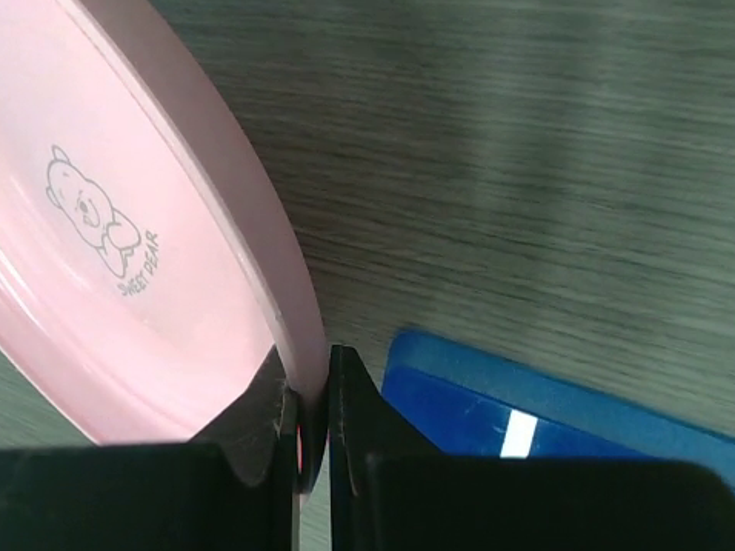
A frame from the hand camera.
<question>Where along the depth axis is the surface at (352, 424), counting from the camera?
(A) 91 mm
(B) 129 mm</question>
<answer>A</answer>
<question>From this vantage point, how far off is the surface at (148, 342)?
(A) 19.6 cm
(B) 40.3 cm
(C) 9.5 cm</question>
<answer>A</answer>
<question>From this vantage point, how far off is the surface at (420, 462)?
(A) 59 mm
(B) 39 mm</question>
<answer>B</answer>
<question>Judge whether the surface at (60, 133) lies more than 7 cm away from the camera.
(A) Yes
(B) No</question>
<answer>A</answer>
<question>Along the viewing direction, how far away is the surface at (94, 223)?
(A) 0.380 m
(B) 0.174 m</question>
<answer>B</answer>
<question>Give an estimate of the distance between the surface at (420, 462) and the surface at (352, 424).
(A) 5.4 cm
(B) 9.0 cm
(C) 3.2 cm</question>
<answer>A</answer>
